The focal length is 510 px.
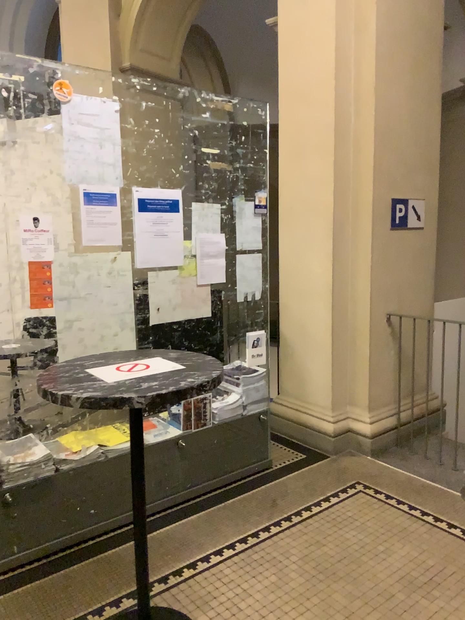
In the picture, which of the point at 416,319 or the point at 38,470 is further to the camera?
the point at 416,319

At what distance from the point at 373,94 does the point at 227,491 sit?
2803 mm

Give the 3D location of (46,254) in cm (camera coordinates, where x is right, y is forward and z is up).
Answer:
(-87, 241, 23)

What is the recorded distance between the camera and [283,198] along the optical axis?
12.8 feet

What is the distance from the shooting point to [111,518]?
2812 millimetres

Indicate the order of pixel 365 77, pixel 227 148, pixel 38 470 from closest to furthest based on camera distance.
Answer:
pixel 38 470 → pixel 227 148 → pixel 365 77

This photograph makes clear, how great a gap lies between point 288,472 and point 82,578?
1498 mm

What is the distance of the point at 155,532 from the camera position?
2734 millimetres

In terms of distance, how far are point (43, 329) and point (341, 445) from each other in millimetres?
2303

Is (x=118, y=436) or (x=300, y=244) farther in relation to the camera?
(x=300, y=244)

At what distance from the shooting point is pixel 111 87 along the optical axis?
258cm

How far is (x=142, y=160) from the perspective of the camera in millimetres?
2709

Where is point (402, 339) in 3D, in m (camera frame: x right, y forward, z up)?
(1.27, 3.84, -0.27)

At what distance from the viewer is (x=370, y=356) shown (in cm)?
376

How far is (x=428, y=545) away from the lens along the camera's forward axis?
260 cm

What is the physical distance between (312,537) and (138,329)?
1437mm

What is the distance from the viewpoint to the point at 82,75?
248 cm

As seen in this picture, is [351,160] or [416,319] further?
[416,319]

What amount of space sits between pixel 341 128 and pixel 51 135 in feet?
6.74

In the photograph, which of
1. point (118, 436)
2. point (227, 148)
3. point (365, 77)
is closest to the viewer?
point (118, 436)

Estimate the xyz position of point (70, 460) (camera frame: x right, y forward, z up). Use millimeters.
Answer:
(-826, 2631, -804)

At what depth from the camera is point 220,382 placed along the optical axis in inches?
130

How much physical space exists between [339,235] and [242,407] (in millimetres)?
1416
